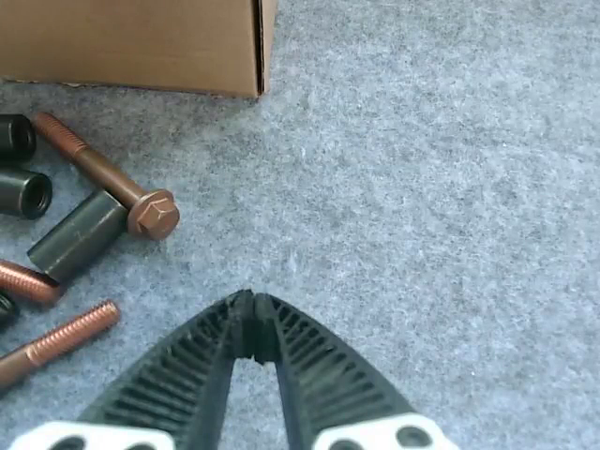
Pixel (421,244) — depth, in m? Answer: 0.165 m
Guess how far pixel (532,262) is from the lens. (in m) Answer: 0.164 m
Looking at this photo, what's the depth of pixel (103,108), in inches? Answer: 7.2 in
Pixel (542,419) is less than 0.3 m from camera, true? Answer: Yes
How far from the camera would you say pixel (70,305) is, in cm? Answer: 15.6 cm
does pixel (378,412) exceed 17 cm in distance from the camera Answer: No
